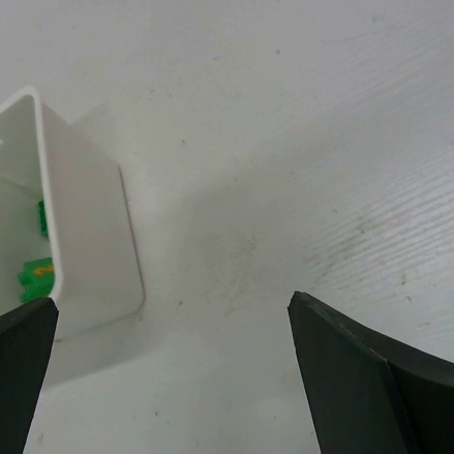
Distance from the claw tips to the green lego @ (37, 276) is estimated at 140 millimetres.
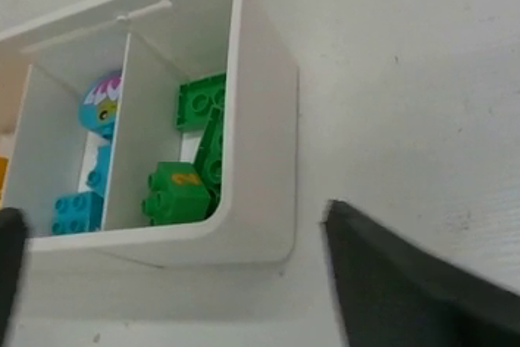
Distance from the claw tips to the green lego @ (178, 200) is estimated at 132 millimetres.
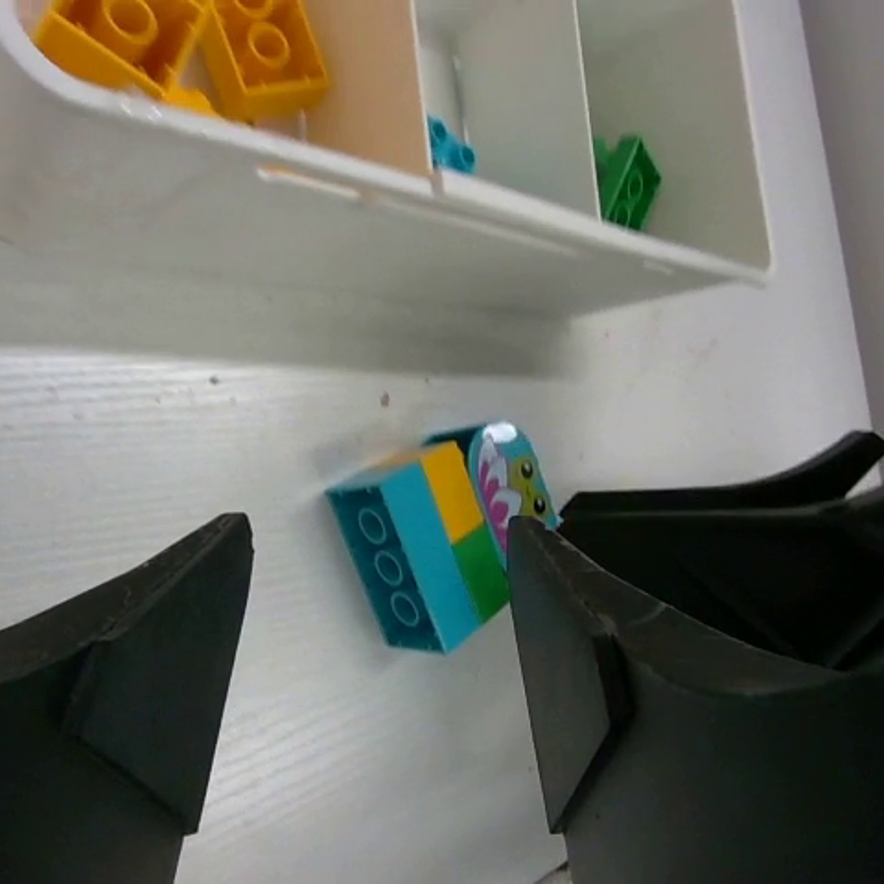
Distance from the claw tips to the small green lego @ (627, 170) is estimated at 234 millimetres.
